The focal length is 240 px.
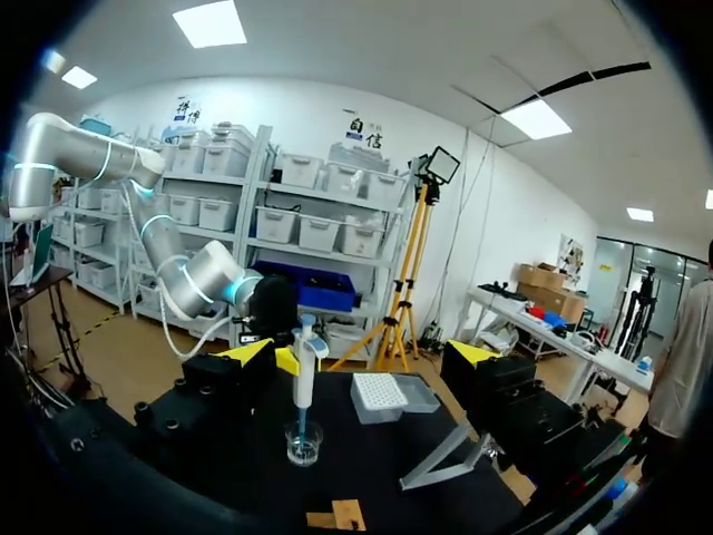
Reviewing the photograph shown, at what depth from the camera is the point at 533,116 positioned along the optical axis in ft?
4.82

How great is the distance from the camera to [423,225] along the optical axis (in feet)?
6.37

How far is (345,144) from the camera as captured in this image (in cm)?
207.2

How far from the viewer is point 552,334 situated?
1.25 meters

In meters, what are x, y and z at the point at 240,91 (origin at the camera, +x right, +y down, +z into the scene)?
(-1.259, -1.756, 1.734)

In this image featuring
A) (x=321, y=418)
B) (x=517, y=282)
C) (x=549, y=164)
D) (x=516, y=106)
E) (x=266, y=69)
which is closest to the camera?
(x=321, y=418)

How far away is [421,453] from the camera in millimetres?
365

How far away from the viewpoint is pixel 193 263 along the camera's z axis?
1.212 ft

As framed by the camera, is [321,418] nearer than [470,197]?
Yes

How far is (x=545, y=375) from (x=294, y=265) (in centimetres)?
312.0

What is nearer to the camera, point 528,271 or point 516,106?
point 516,106

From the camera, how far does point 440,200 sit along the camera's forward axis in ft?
7.79

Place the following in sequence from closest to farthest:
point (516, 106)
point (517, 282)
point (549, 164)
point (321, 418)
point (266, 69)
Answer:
1. point (321, 418)
2. point (516, 106)
3. point (266, 69)
4. point (549, 164)
5. point (517, 282)

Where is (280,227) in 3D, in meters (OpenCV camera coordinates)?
(-0.557, -0.226, 1.545)

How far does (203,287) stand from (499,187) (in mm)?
3134

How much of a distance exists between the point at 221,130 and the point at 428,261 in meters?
2.32

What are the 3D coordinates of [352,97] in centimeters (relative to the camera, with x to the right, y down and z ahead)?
(-8.7, -166.7, 198.7)

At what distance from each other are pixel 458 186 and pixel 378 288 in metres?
1.44

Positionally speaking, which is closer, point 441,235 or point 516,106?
point 516,106

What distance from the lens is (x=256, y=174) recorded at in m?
1.49

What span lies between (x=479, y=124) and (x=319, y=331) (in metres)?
2.72

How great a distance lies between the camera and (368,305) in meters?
1.94

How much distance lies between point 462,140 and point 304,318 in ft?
9.23
